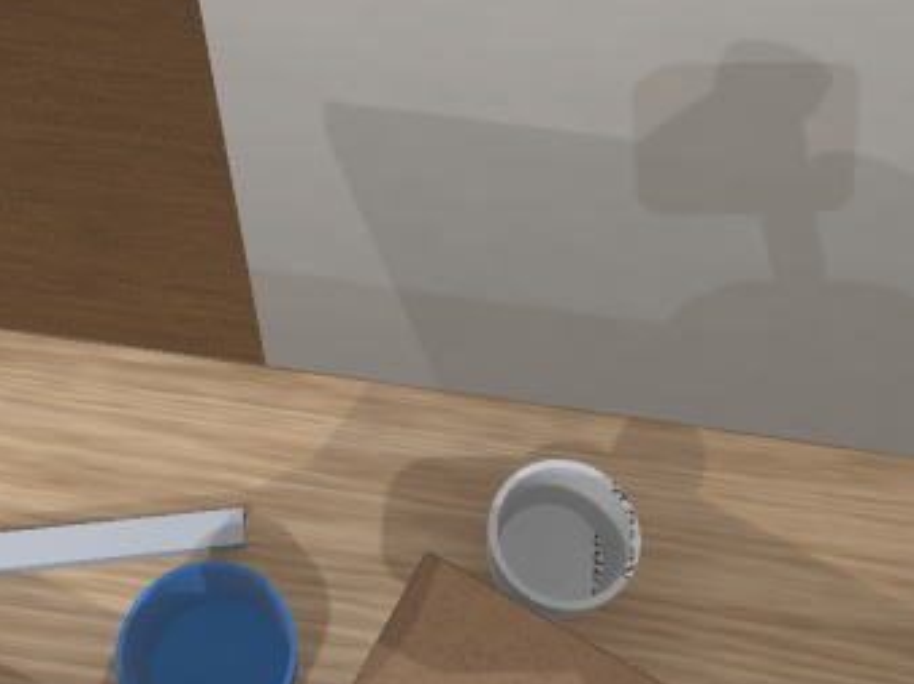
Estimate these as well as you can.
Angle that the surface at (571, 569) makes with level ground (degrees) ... 0
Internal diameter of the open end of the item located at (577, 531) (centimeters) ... 4
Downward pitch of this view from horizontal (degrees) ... 64
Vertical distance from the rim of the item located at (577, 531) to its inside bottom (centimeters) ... 3
